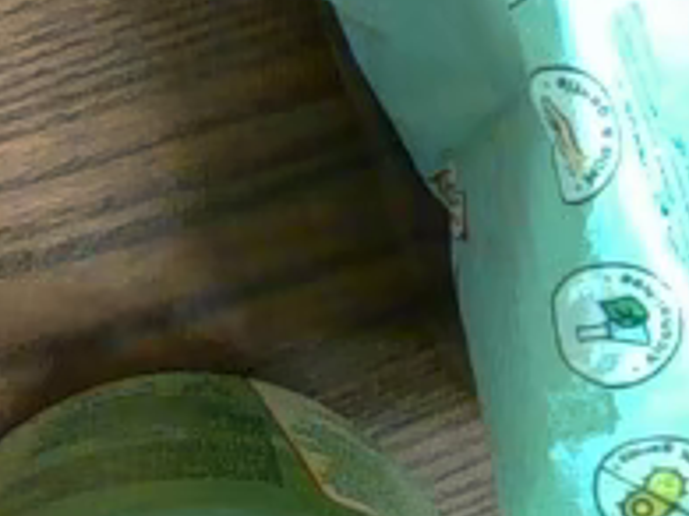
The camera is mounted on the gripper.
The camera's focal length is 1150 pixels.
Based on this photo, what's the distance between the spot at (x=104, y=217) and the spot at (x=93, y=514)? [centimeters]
Around 7.2 centimeters.

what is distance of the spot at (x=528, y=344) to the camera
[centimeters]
12.0 centimeters.

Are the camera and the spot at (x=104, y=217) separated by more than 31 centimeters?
no

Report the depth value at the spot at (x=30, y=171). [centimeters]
Roughly 14.3 centimeters.

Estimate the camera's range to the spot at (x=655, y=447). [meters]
Roughly 0.117 meters from the viewpoint.

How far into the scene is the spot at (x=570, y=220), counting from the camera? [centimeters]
Roughly 11.5 centimeters from the viewpoint.

